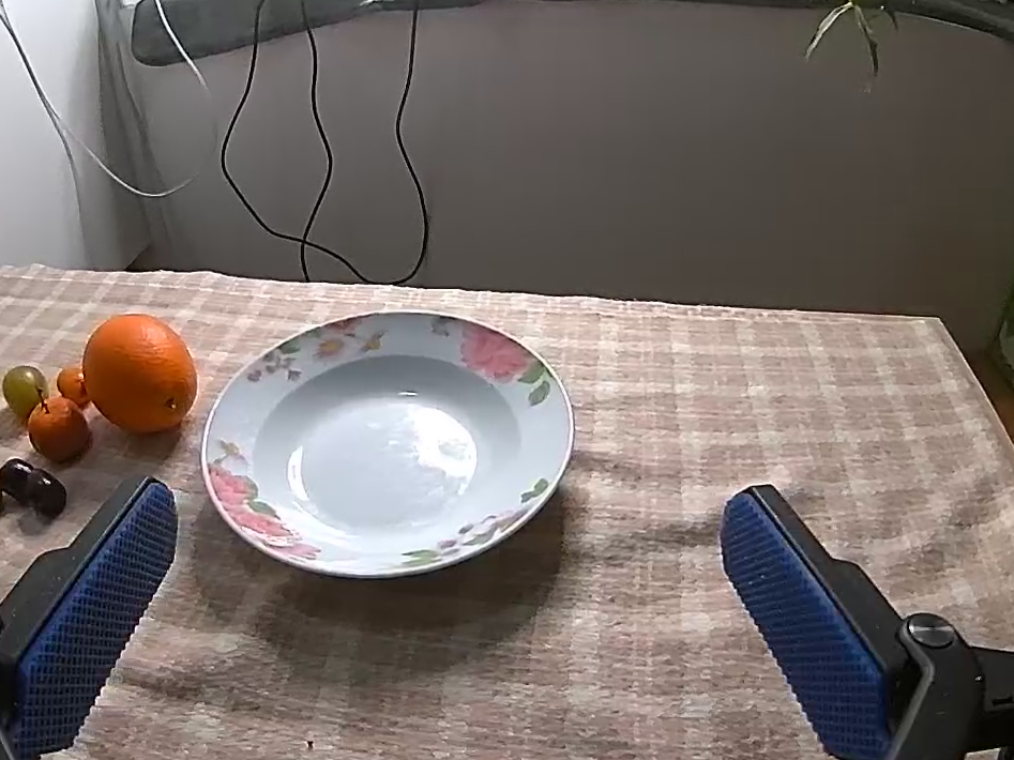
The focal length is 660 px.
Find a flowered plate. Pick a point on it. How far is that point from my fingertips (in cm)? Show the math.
Where the fingertips would meet: at (449, 481), depth ≈ 12.9 cm
Flowered plate: at (383, 445), depth ≈ 33.4 cm
Forward = object depth - fingertip depth = 33.4 - 12.9 = 20.5 cm
Right of the fingertips ≈ -3.2 cm
Down from the fingertips ≈ 3.9 cm
Distance = √(forward² + right² + down²) = √(20.5² + (-3.2)² + 3.9²) = 21.1 cm
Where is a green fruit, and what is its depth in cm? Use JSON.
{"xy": [26, 388], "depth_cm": 36.1}
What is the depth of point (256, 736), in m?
0.206
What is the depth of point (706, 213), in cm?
68.8
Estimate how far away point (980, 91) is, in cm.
53.7
